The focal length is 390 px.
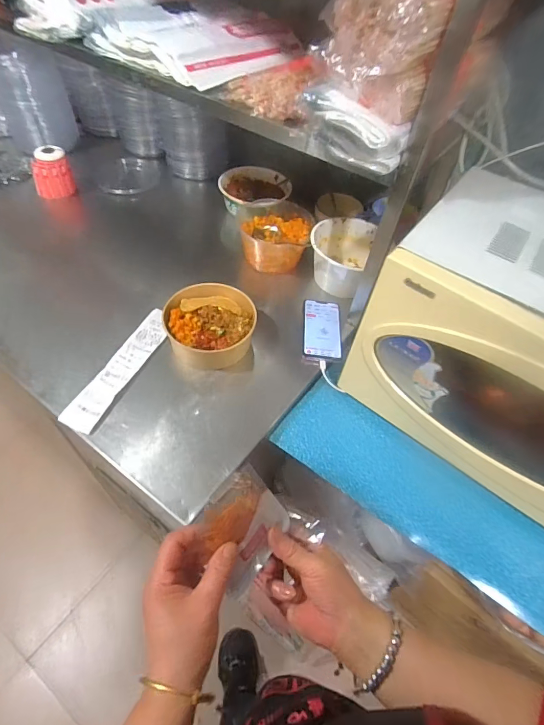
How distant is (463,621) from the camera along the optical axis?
970 mm

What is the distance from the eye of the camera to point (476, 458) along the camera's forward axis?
1.974 feet

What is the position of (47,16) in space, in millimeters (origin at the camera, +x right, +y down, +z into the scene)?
(-435, -670, 751)

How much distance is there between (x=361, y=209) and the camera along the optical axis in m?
0.907

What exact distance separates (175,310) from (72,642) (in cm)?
103.8

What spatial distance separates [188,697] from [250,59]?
2.966ft

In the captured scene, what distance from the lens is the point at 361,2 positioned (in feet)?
1.399

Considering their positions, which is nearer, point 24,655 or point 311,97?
point 311,97

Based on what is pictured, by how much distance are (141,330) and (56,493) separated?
34.68 inches

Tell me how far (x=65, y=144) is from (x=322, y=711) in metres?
1.451

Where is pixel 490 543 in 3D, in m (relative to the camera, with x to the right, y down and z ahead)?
(0.328, 0.272, 0.583)

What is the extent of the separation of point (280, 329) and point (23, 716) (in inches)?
46.81

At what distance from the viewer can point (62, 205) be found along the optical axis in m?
0.985

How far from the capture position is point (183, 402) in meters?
0.630

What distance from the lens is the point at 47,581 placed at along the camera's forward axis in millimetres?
1153

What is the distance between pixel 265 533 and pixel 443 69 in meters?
0.546

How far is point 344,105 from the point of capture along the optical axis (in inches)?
18.91

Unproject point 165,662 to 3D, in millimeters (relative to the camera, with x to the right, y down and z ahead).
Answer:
(-78, 218, 283)

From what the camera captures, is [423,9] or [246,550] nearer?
[246,550]

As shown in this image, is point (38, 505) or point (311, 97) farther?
point (38, 505)

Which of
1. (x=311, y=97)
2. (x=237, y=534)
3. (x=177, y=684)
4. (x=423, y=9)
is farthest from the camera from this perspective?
(x=311, y=97)

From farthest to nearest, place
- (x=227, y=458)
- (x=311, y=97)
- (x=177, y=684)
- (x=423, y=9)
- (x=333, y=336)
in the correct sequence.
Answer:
(x=333, y=336) → (x=227, y=458) → (x=311, y=97) → (x=423, y=9) → (x=177, y=684)

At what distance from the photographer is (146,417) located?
0.617 m
